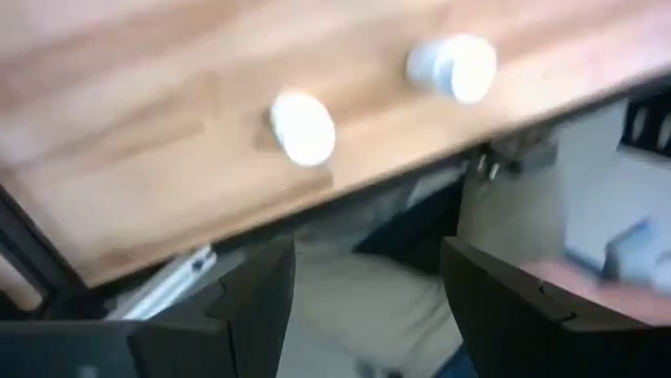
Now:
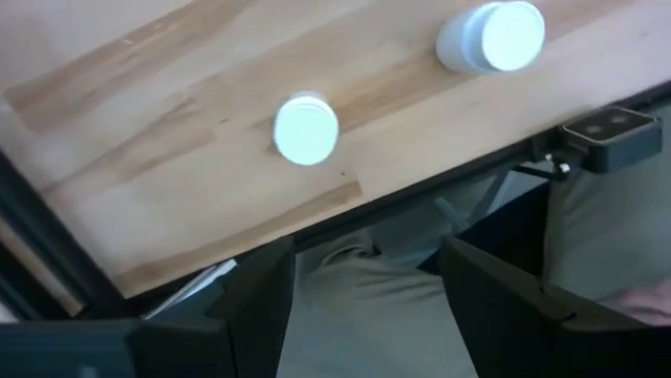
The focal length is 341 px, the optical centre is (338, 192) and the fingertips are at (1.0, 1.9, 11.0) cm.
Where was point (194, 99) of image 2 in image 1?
[185, 90]
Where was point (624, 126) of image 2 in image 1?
[534, 146]
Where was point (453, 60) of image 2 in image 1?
[421, 82]
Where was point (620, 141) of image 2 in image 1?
[531, 157]
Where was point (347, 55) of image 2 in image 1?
[334, 65]
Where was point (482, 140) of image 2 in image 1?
[434, 146]
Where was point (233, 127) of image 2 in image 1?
[222, 120]
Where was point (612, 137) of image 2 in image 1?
[526, 153]
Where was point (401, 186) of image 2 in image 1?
[366, 180]
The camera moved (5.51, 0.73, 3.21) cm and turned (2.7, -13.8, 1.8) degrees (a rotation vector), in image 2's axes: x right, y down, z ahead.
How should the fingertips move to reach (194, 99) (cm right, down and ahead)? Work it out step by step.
Match in image 1: (185, 90)
Lens distortion: small
With the camera's turn undone = (185, 90) rotated by (-2.7, 13.8, -1.8) degrees = (274, 117)
Parallax in x = 274 − 194 = 80 px
Pixels from centre = 274 − 338 = -64 px
Depth = (focal length × move right − pixels from centre × move ahead) / parallax = (341 × 5.51 − (-64) × 3.21) / 80 = (1878.91 − (-205.44)) / 80 = 2084.35 / 80 = 26.1 cm
Right of the camera ≈ -11.1 cm
Down from the camera ≈ -7.2 cm
Offset = (right, down, depth) − fingertips = (-11.1, -7.2, 26.1) − (1.0, 1.9, 11.0) = (-12.1, -9.1, 15.1) cm
Between the fingers? no
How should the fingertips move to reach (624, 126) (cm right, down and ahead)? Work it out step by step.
Match in image 1: (534, 146)
Lens distortion: small
With the camera's turn undone = (534, 146) rotated by (-2.7, 13.8, -1.8) degrees = (660, 146)
Parallax in x = 660 − 624 = 36 px
Pixels from centre = 660 − 338 = 322 px
Depth = (focal length × move right − pixels from centre × move ahead) / parallax = (341 × 5.51 − 322 × 3.21) / 36 = (1878.91 − 1033.62) / 36 = 845.29 / 36 = 23.5 cm
Right of the camera ≈ 20.0 cm
Down from the camera ≈ -4.6 cm
Offset = (right, down, depth) − fingertips = (20.0, -4.6, 23.5) − (1.0, 1.9, 11.0) = (19.0, -6.5, 12.5) cm
Between the fingers? no
